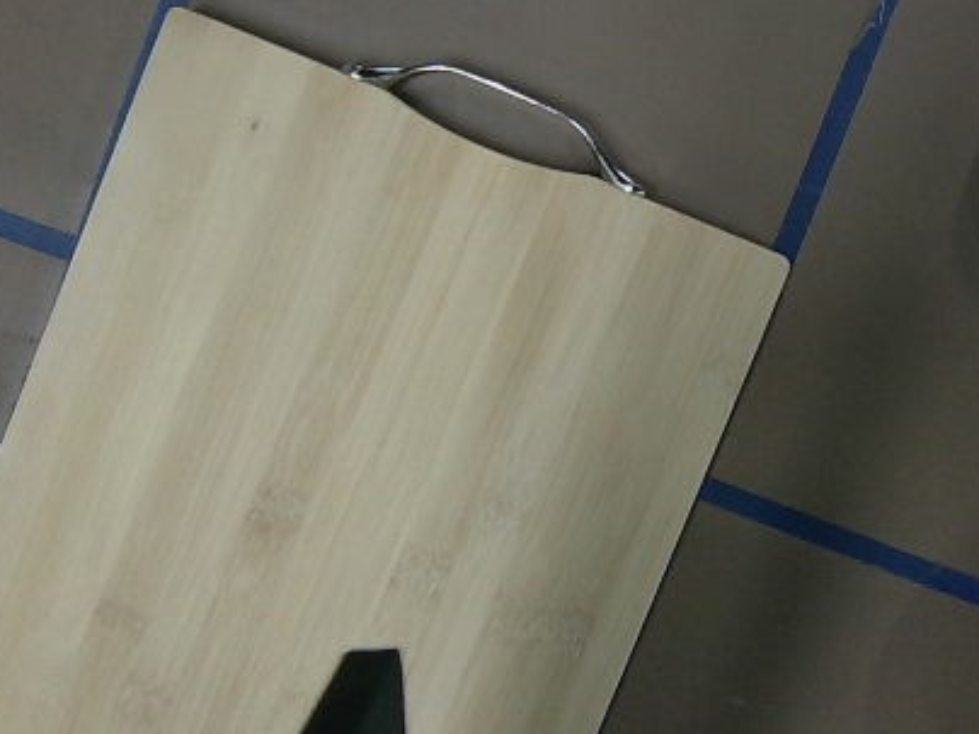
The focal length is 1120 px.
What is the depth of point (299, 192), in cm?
40.8
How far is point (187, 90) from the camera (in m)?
0.404
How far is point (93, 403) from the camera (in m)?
0.410
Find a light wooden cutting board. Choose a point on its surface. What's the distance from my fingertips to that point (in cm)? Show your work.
Where the fingertips would meet: at (735, 676), depth ~ 16.0 cm
Light wooden cutting board: at (381, 383), depth ~ 41.3 cm
Forward = object depth - fingertip depth = 41.3 - 16.0 = 25.3 cm
Right of the fingertips ~ -11.1 cm
Down from the fingertips ~ -1.7 cm
Distance = sqrt(forward**2 + right**2 + down**2) = sqrt(25.3**2 + (-11.1)**2 + (-1.7)**2) = 27.7 cm
